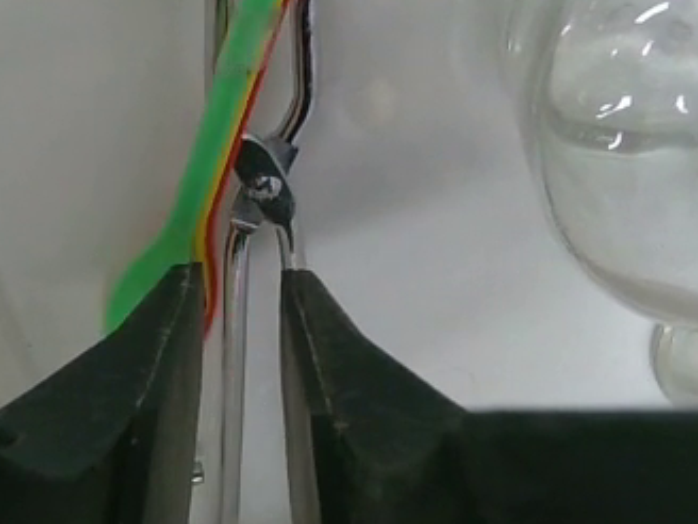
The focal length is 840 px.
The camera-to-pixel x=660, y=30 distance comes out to 118mm.
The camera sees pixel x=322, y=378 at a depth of 93mm.
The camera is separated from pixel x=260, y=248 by 169mm.
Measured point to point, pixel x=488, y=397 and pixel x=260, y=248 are 71mm apart.
